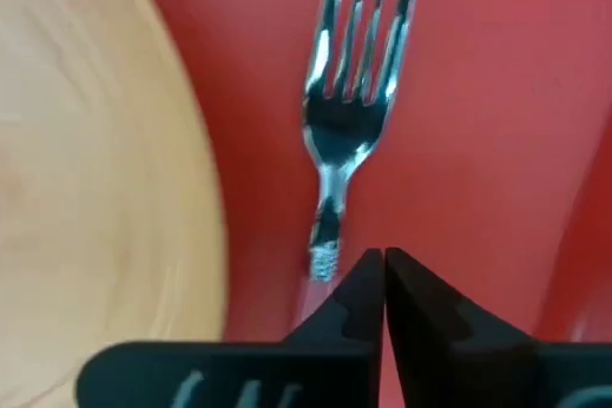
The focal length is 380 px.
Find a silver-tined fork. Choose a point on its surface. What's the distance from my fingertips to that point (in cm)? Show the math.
Where the fingertips would meet: pixel (379, 262), depth ≈ 10.9 cm
Silver-tined fork: pixel (346, 114), depth ≈ 11.1 cm
Forward = object depth - fingertip depth = 11.1 - 10.9 = 0.2 cm
Right of the fingertips ≈ -1.0 cm
Down from the fingertips ≈ -4.3 cm
Distance = sqrt(forward^2 + right^2 + down^2) = sqrt(0.2^2 + (-1.0)^2 + (-4.3)^2) = 4.4 cm
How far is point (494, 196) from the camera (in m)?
0.126
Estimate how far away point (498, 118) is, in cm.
12.1
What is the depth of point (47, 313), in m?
0.132
